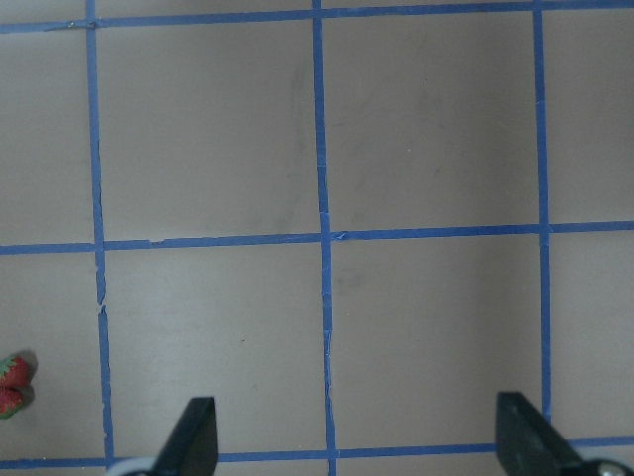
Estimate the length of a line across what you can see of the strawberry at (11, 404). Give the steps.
Physical span ~ 2.6 cm
Edges: (11, 389), (11, 415)
Span in the image = 415 - 389 = 26 px
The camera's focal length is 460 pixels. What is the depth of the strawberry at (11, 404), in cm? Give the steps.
Depth = focal length * physical span / span in the image = 460 * 2.6 / 26 = 46.0 cm
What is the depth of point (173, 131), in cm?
49.1
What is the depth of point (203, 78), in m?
0.490
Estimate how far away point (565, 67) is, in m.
0.490
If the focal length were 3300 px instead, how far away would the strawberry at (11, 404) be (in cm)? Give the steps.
Depth = focal length * physical span / span in the image = 3300 * 2.6 / 26 = 330.0 cm
